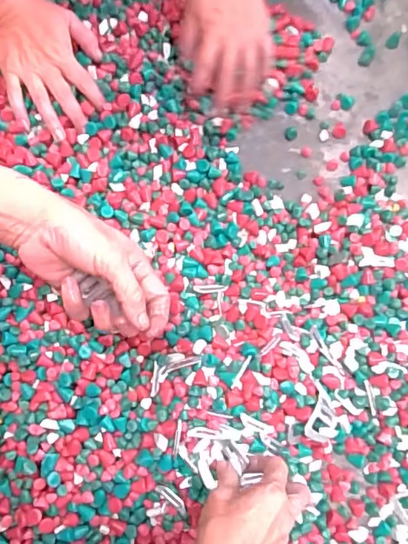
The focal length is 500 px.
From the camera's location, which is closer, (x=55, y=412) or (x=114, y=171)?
(x=55, y=412)

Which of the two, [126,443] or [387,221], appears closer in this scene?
[126,443]

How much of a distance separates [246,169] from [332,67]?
17.5cm

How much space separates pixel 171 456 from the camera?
17.80 inches

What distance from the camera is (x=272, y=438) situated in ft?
1.558

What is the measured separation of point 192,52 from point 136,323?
0.357m

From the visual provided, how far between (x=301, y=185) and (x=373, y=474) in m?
0.322

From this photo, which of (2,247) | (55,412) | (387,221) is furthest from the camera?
(387,221)

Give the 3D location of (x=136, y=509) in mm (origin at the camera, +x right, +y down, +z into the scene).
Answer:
(-65, 225, 446)

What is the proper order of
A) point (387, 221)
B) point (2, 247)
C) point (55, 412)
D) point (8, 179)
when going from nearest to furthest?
point (8, 179) → point (55, 412) → point (2, 247) → point (387, 221)

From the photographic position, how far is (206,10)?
58.4 centimetres

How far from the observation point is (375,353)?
0.500 meters

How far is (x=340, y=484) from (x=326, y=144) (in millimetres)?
379

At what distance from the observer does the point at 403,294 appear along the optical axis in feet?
1.764

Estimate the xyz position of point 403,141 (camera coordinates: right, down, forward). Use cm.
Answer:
(22.6, -14.3, 62.2)

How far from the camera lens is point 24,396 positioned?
1.544 feet

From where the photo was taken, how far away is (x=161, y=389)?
473mm

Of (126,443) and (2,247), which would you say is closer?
(126,443)

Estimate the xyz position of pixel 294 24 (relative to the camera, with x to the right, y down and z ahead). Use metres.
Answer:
(0.104, -0.289, 0.660)

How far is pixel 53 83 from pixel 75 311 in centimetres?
30.8

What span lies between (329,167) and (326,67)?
0.454 ft

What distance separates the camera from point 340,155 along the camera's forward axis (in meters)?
0.615

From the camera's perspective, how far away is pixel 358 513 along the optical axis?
0.474 m
